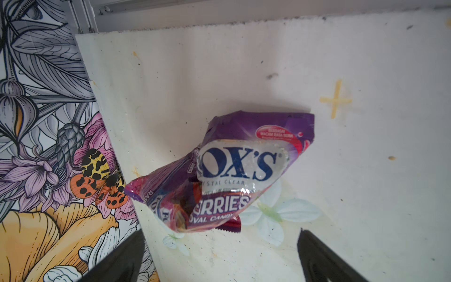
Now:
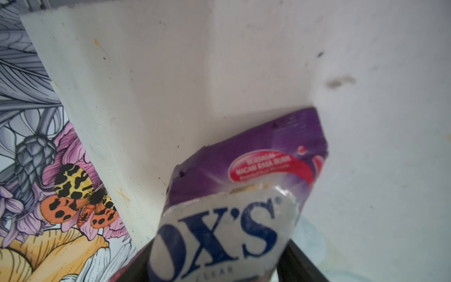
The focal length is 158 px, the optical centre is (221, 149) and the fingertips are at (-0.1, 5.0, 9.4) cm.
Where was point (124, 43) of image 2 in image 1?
[155, 54]
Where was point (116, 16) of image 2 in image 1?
[152, 38]
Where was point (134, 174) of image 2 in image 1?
[149, 151]
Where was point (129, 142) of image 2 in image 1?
[149, 124]
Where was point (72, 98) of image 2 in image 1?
[106, 93]
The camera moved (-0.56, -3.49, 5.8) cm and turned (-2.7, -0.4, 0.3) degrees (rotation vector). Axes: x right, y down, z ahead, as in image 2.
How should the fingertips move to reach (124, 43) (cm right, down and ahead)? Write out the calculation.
Same point in image 1: (155, 54)
Lens distortion: small
Without the rotation = (155, 54) rotated by (2.7, 0.4, -0.3) degrees = (154, 44)
Disparity in x = 154 - 124 = 30 px
Pixels from centre = 154 - 221 = -67 px
Depth = (focal length · move right - pixels from centre · move ahead) / disparity = (158 · (-0.56) - (-67) · 5.8) / 30 = (-88.48 - (-388.6)) / 30 = 300.12 / 30 = 10.0 cm
Right of the camera ≈ -6.1 cm
Down from the camera ≈ -6.3 cm
Offset = (right, down, depth) - fingertips = (-6.1, -6.3, 10.0) - (-0.1, 5.0, 9.4) = (-6.0, -11.3, 0.6) cm
Would closing now pinch that exact spot? no
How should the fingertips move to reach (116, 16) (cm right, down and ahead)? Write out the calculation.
Same point in image 1: (152, 38)
Lens distortion: small
Without the rotation = (152, 38) rotated by (2.7, 0.4, -0.3) degrees = (150, 27)
Disparity in x = 150 - 116 = 34 px
Pixels from centre = 150 - 221 = -71 px
Depth = (focal length · move right - pixels from centre · move ahead) / disparity = (158 · (-0.56) - (-71) · 5.8) / 34 = (-88.48 - (-411.8)) / 34 = 323.32 / 34 = 9.5 cm
Right of the camera ≈ -6.3 cm
Down from the camera ≈ -7.5 cm
Offset = (right, down, depth) - fingertips = (-6.3, -7.5, 9.5) - (-0.1, 5.0, 9.4) = (-6.2, -12.5, 0.1) cm
Would closing now pinch that exact spot? no
